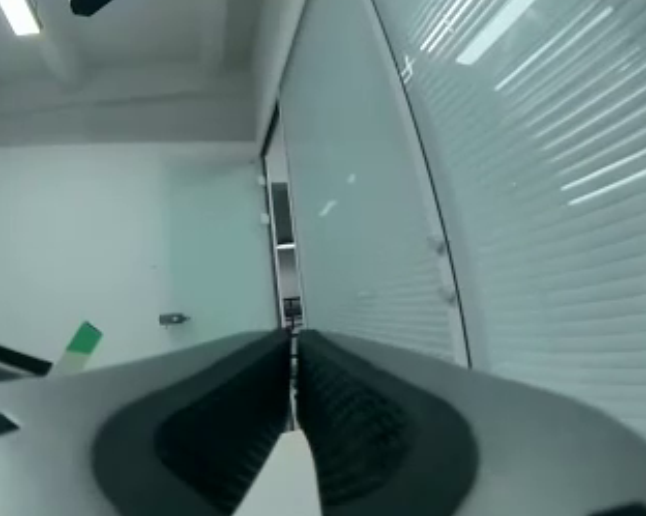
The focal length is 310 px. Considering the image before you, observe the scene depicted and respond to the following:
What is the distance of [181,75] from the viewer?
105.23 inches

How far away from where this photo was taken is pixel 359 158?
2.960ft

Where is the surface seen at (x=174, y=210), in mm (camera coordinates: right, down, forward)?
(-1248, -361, 2449)

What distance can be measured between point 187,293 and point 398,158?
2.149m

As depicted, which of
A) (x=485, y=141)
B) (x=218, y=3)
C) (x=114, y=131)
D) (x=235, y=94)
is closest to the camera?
(x=485, y=141)

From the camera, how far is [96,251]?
2.199m

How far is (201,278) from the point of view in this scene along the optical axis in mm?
2429

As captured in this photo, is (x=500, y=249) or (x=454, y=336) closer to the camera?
(x=500, y=249)

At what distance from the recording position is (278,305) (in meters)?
2.584

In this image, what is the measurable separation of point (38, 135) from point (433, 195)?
11.168ft

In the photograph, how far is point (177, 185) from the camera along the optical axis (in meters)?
2.489

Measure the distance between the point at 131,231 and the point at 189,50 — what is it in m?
1.919

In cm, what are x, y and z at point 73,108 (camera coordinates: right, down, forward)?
(-245.6, -131.8, 226.6)

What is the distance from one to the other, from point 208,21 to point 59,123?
5.794ft

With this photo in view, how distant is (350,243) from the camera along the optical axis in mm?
1033

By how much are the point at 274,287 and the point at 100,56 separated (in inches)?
113.38

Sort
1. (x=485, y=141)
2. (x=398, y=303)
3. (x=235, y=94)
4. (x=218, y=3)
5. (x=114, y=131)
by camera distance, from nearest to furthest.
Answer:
1. (x=485, y=141)
2. (x=398, y=303)
3. (x=218, y=3)
4. (x=114, y=131)
5. (x=235, y=94)

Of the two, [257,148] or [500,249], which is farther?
[257,148]

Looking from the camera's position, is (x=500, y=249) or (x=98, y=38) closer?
(x=500, y=249)

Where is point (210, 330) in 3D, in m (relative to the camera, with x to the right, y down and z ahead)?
(-0.860, 0.585, 2.389)

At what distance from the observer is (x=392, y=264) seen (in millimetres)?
803

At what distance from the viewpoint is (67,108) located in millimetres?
2243

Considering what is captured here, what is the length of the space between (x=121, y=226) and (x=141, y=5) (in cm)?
196.2
